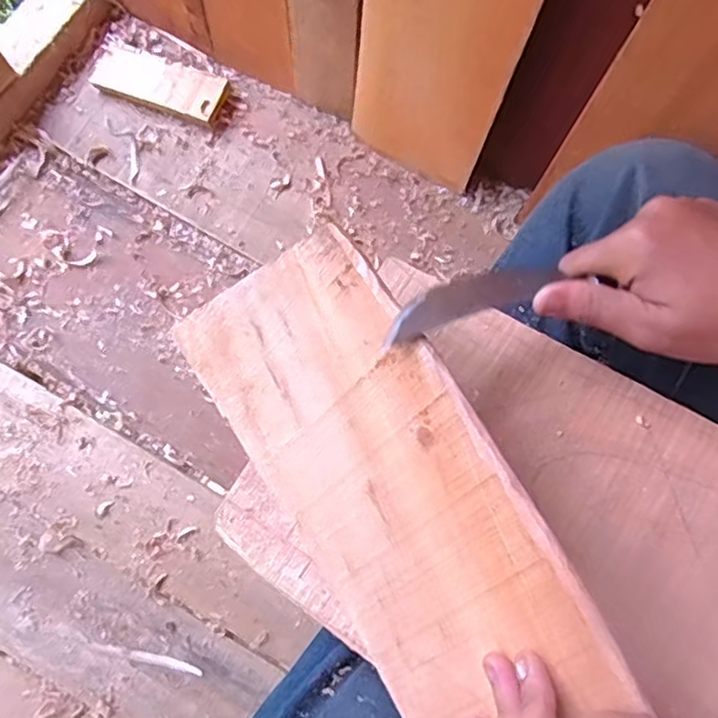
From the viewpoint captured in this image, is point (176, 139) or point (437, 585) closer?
point (437, 585)

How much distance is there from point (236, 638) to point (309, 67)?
47.1 centimetres

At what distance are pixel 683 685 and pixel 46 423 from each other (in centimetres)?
47.6

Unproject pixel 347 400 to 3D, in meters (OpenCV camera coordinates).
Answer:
(-0.006, 0.020, 0.318)

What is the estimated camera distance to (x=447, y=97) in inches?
19.04

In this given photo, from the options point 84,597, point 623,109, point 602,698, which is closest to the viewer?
point 602,698

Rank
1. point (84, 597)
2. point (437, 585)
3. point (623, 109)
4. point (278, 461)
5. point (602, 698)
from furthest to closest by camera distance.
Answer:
point (84, 597)
point (623, 109)
point (278, 461)
point (437, 585)
point (602, 698)

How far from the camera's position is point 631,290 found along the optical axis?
306 mm

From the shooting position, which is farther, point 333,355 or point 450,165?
point 450,165

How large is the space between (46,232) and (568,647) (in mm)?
522

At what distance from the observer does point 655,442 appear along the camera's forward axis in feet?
1.143

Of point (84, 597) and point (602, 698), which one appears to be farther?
point (84, 597)

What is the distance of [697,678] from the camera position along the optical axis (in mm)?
311

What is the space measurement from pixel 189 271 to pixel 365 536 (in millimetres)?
332

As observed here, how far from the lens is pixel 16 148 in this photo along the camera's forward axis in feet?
1.908

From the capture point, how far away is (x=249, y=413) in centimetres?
35.0

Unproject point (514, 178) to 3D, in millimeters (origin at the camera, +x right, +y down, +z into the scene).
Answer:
(139, -162, 578)

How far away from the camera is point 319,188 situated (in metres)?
0.581

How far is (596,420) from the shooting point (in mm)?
357

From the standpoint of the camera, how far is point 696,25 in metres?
0.345

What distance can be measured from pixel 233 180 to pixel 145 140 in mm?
88

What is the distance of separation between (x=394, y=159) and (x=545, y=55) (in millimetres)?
182

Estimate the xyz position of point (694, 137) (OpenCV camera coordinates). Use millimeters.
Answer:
(213, -140, 408)
